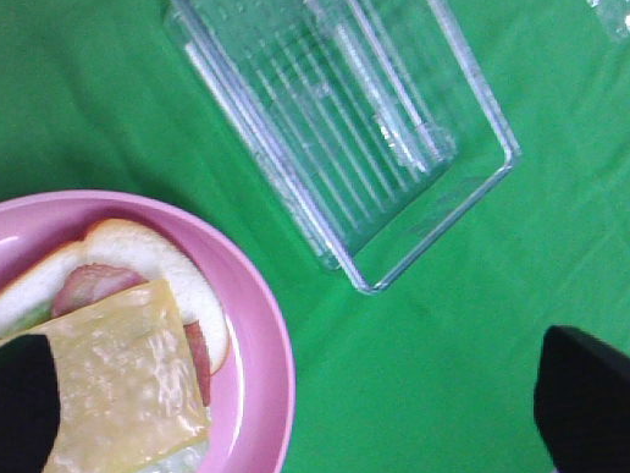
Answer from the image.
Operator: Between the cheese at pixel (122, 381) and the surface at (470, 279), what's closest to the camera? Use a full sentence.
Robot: Of the cheese at pixel (122, 381) and the surface at (470, 279), the lower depth value goes to the cheese at pixel (122, 381).
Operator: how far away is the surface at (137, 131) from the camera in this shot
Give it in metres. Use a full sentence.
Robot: The camera is separated from the surface at (137, 131) by 0.306 m.
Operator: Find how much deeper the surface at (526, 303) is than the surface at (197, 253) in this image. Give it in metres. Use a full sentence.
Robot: Relative to the camera, the surface at (526, 303) is deeper than the surface at (197, 253) by 0.133 m.
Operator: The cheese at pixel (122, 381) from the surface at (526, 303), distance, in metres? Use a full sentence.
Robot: A straight line from the cheese at pixel (122, 381) to the surface at (526, 303) would be 0.290 m long.
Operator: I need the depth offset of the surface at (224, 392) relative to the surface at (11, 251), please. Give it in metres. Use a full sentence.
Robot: The range offset of the surface at (224, 392) beyond the surface at (11, 251) is 0.052 m.
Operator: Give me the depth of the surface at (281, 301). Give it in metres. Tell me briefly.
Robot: The surface at (281, 301) sits 0.349 m from the camera.
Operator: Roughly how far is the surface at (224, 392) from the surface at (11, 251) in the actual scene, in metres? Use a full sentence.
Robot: As the crow flies, the surface at (224, 392) to the surface at (11, 251) is 0.127 m.
